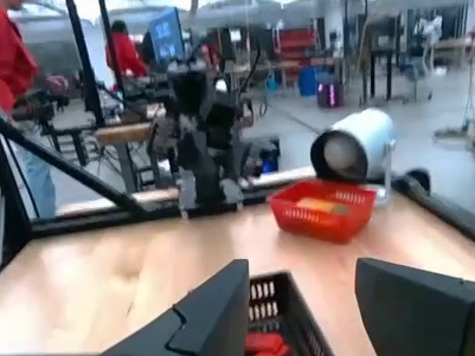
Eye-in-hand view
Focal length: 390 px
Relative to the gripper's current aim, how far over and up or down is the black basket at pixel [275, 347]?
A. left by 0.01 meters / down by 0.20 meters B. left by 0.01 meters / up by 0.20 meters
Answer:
A.
